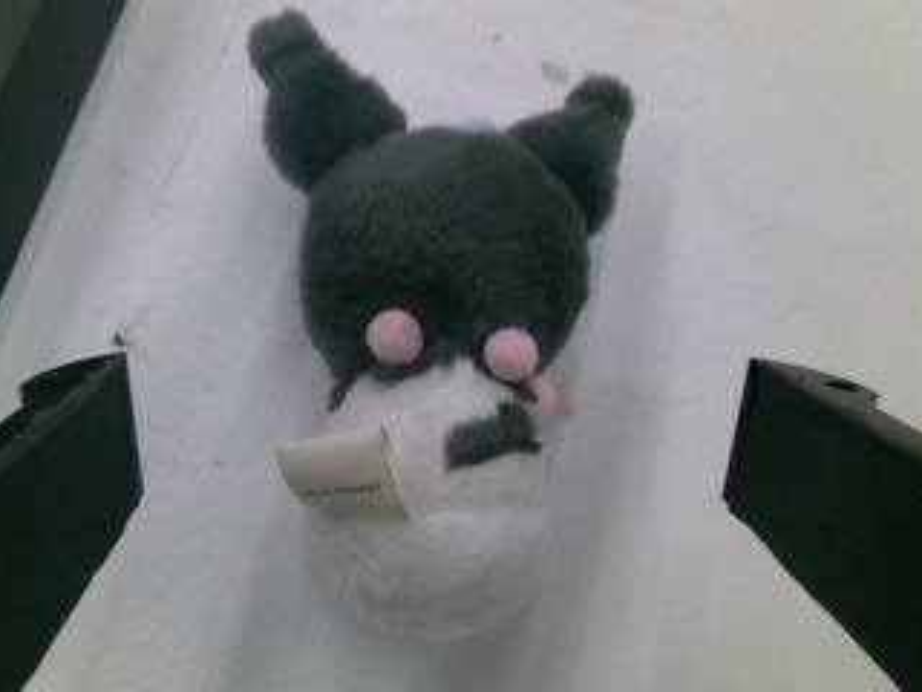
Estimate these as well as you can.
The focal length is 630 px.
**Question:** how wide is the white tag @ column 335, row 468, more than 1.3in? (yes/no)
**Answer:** no

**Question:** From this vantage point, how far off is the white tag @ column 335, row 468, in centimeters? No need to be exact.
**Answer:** Close to 10cm.

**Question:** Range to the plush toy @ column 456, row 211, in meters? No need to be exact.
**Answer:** Somewhere near 0.12m.

